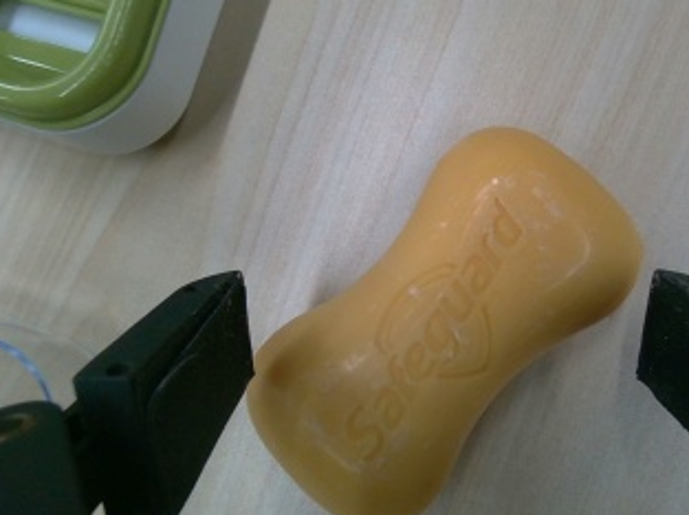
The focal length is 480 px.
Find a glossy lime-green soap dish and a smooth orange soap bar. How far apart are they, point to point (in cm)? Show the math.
Glossy lime-green soap dish: at (78, 69), depth ≈ 10.1 cm
Smooth orange soap bar: at (507, 269), depth ≈ 9.8 cm
Difference in the image plane ≈ 10.0 cm
Depth difference = 10.1 - 9.8 = 0.3 cm
Straight-line distance = √(difference in the image plane² + depth difference²) = √(10.0² + 0.3²) = 10.0 cm
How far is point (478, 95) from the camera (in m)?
0.129
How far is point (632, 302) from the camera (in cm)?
12.1
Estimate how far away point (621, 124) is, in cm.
12.5
